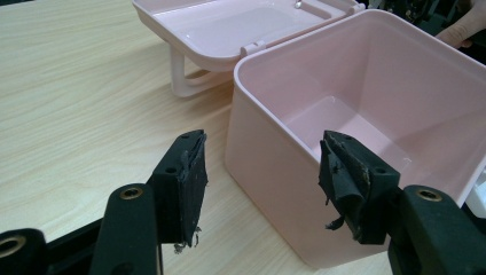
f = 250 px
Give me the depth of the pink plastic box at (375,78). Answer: ~30.7 centimeters
